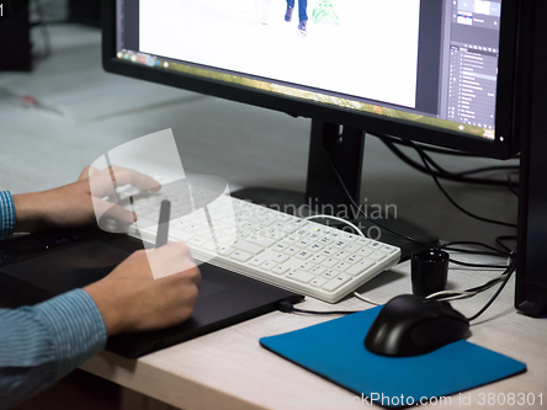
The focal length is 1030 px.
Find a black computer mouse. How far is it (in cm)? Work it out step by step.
Position in the image: (414, 326)
Opposite edges: (365, 337), (467, 319)
Apparent size = √((467 − 365)² + (337 − 319)²) = 104 px
True size ≈ 10.5 cm
Distance from the camera = focal length × true size ÷ apparent size = 1030 × 10.5 ÷ 104 = 104.0 cm
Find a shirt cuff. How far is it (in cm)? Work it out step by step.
Position in the image: (74, 328)
Opposite edges: (68, 292), (79, 363)
Apparent size = √((79 − 68)² + (363 − 292)²) = 72 px
True size ≈ 7.2 cm
Distance from the camera = focal length × true size ÷ apparent size = 1030 × 7.2 ÷ 72 = 103.0 cm
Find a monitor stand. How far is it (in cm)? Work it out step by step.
Position in the image: (332, 188)
Opposite edges: (243, 188), (435, 243)
Apparent size = √((435 − 243)² + (243 − 188)²) = 200 px
True size ≈ 28.0 cm
Distance from the camera = focal length × true size ÷ apparent size = 1030 × 28.0 ÷ 200 = 144.2 cm
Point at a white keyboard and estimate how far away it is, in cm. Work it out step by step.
Position in the image: (263, 241)
Opposite edges: (122, 202), (396, 264)
Apparent size = √((396 − 122)² + (264 − 202)²) = 281 px
True size ≈ 33.6 cm
Distance from the camera = focal length × true size ÷ apparent size = 1030 × 33.6 ÷ 281 = 123.2 cm
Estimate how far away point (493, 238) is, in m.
1.39
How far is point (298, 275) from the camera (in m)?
1.17
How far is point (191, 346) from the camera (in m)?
1.05
